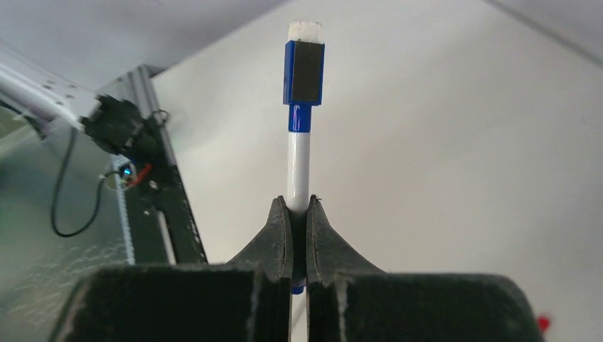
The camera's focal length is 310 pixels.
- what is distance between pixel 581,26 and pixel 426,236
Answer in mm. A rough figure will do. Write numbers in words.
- Four hundred forty-eight millimetres.
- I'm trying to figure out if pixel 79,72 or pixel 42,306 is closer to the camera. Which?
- Pixel 42,306.
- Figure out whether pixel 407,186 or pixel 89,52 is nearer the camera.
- Pixel 407,186.
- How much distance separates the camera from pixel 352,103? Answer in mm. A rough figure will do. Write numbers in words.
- Five hundred seventy-three millimetres.
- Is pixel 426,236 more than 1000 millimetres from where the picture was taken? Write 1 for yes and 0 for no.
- 0
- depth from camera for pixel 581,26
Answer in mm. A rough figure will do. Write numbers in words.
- Five hundred seven millimetres.
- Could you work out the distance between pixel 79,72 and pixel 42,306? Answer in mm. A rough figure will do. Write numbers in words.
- Five hundred thirty-three millimetres.
